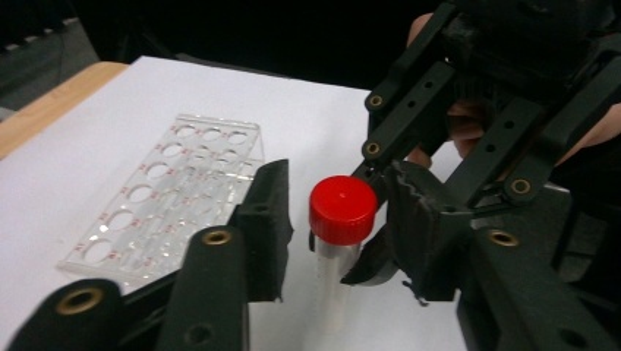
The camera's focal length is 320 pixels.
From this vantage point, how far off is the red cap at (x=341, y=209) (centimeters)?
9.4 cm
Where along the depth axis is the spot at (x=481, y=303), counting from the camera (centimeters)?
6.5 cm
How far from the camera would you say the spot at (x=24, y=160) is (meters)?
0.352 m
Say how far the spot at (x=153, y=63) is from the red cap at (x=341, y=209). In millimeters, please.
511 mm
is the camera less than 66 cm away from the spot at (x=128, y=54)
No
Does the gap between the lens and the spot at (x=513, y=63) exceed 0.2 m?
No
